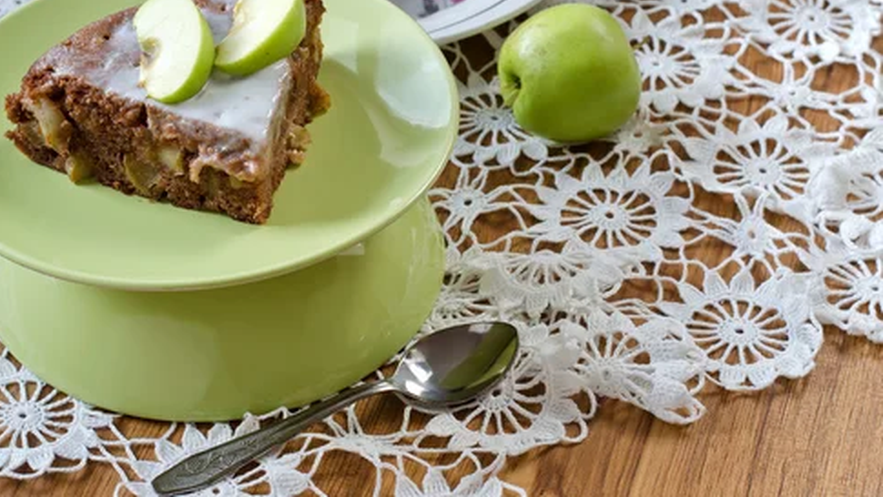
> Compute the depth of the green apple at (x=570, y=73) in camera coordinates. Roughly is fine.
Around 80 centimeters.
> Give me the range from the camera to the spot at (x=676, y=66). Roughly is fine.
About 85 centimeters.
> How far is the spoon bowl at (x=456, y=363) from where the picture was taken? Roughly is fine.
It's 71 centimeters away.
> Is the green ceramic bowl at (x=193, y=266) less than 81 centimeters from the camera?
yes
